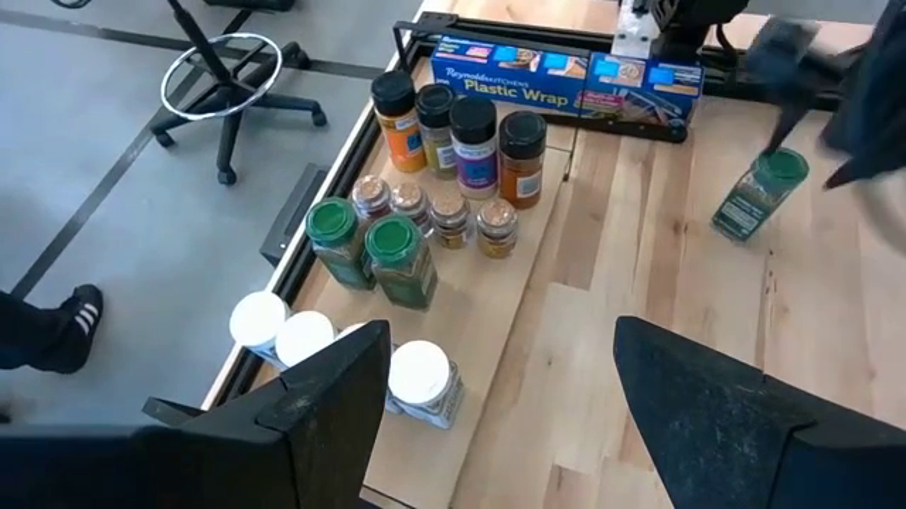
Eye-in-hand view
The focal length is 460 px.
left or right of the jaws: the green-lidded jar located at (334,231)
Left
how far ahead of the gripper tips is the green-lidded jar located at (334,231) along its axis
In millimeters, please.
273 millimetres
